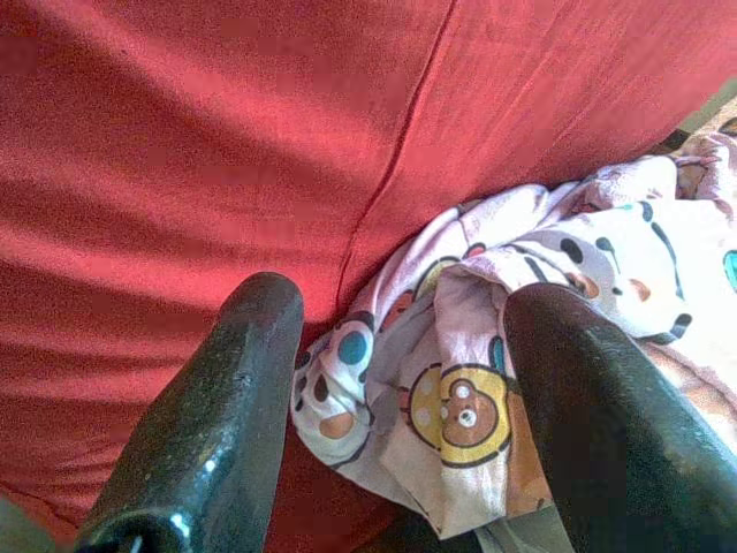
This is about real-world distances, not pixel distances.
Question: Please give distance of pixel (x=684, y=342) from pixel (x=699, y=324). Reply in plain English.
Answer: Between pixel (x=684, y=342) and pixel (x=699, y=324), the distance is 1.5 in.

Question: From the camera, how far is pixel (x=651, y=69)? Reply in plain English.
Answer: Seen from the camera, pixel (x=651, y=69) lies at a depth of 15.9 in.

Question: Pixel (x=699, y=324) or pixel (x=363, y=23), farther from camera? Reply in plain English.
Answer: Comparing pixel (x=363, y=23) and pixel (x=699, y=324), the more distant object is pixel (x=699, y=324).

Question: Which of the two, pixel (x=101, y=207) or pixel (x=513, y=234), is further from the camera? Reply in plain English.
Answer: Out of pixel (x=101, y=207) and pixel (x=513, y=234), the one further from the camera is pixel (x=513, y=234).

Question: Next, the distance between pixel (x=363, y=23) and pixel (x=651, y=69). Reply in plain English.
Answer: The 3D distance between pixel (x=363, y=23) and pixel (x=651, y=69) comes to 14.2 in.

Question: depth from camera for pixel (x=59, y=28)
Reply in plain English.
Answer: Looking through the camera, pixel (x=59, y=28) is about 4.6 in away.

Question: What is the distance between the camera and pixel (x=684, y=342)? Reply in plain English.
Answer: The depth of pixel (x=684, y=342) is 14.5 in.

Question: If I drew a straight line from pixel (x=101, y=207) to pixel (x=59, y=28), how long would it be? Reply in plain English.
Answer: Going straight from pixel (x=101, y=207) to pixel (x=59, y=28) covers 2.6 in.

